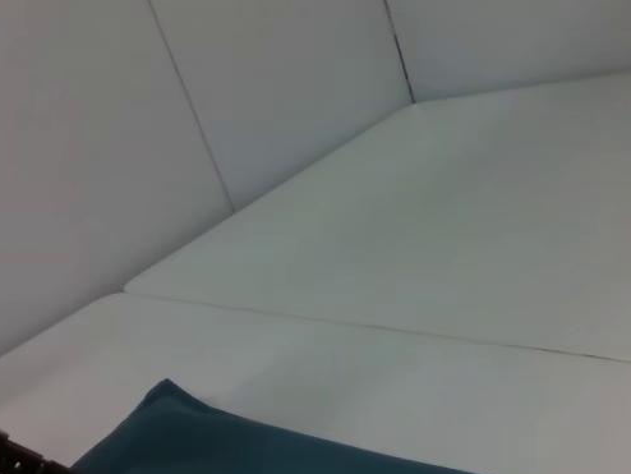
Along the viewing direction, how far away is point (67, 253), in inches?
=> Approximately 36.0in.
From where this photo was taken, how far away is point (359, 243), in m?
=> Approximately 0.782m.
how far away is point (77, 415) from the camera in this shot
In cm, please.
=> Approximately 64.7cm.
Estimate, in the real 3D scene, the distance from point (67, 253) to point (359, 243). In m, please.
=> Approximately 0.362m.
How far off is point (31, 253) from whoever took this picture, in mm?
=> Approximately 887mm.
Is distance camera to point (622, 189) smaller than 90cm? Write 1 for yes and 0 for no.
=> 1
